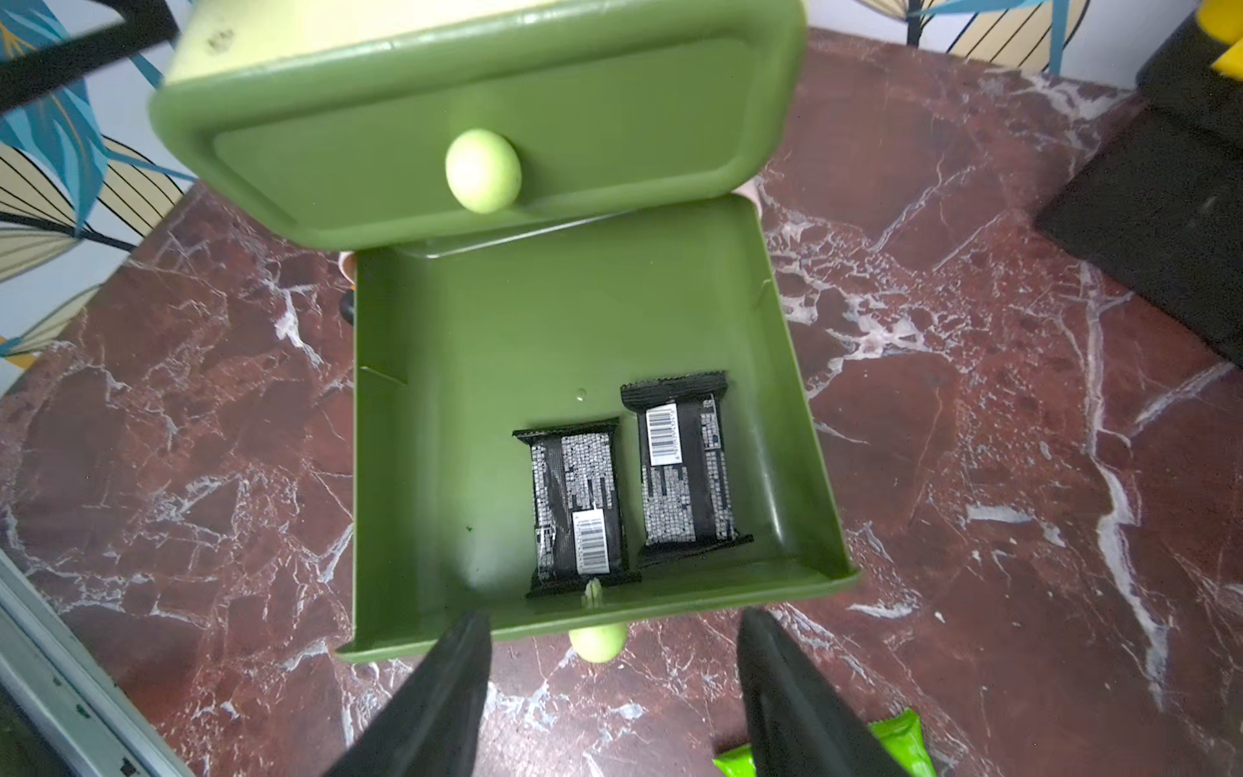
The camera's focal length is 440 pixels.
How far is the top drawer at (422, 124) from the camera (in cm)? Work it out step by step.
True size ≈ 19.3 cm
Opposite edges: (154, 124), (782, 124)
Apparent size = 782 − 154 = 628 px
Depth = focal length × true size / apparent size = 440 × 19.3 / 628 = 13.5 cm
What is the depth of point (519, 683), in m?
0.26
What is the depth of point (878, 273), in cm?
31.7
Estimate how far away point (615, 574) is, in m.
0.20
